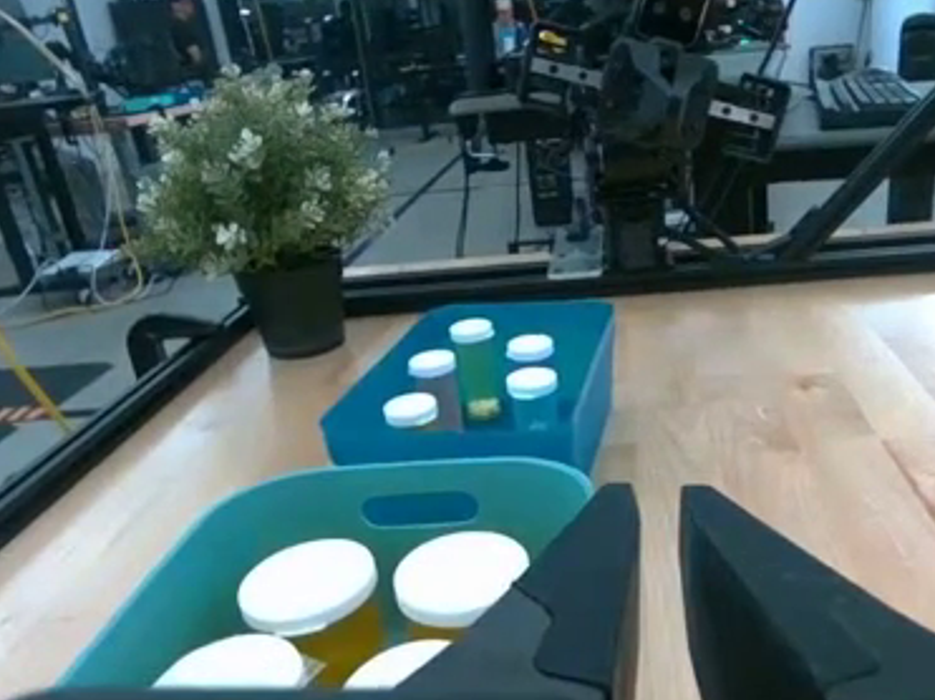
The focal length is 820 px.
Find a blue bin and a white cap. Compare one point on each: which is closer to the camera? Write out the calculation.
Blue bin: pixel (364, 441), depth ~ 38.3 cm
White cap: pixel (303, 590), depth ~ 26.7 cm
Depths: 26.7 < 38.3
Closer: white cap
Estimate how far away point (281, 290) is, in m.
0.63
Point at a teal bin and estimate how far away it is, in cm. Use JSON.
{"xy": [391, 504], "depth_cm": 32.7}
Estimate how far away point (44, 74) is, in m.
3.60
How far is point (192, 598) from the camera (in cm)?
27.4
